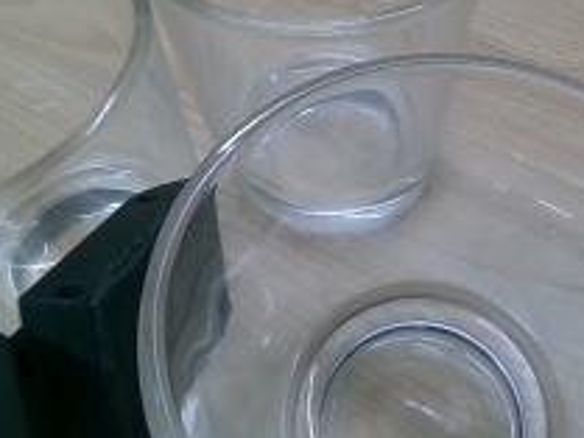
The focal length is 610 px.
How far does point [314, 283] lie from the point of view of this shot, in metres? 0.148
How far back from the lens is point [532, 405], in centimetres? 13.3
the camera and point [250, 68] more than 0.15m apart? no
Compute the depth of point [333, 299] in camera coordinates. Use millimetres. 151
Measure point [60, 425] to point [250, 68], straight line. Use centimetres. 6.2
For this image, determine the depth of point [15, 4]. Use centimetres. 13.9
